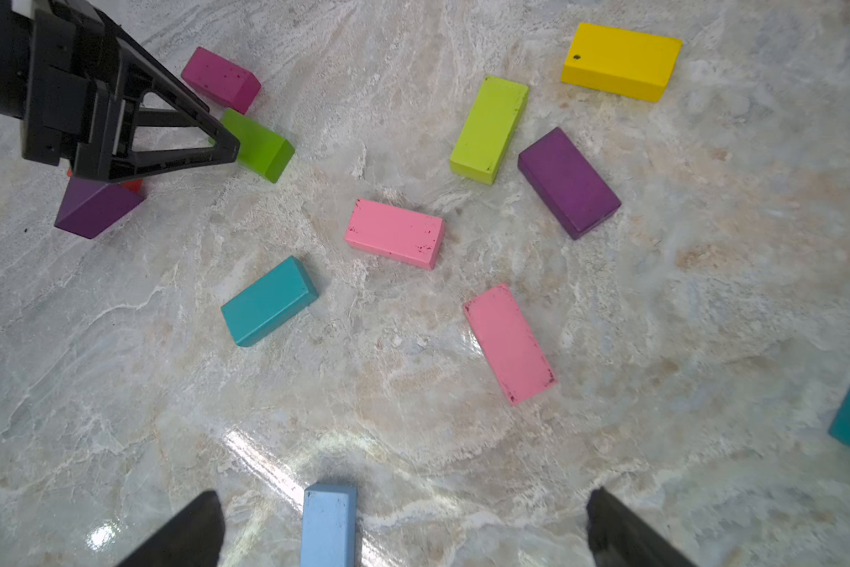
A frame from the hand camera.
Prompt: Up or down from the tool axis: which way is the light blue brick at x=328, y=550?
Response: Down.

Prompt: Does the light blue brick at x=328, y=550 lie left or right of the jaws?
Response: Left.

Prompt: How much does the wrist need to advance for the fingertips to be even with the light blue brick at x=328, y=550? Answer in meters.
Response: 0.066 meters.

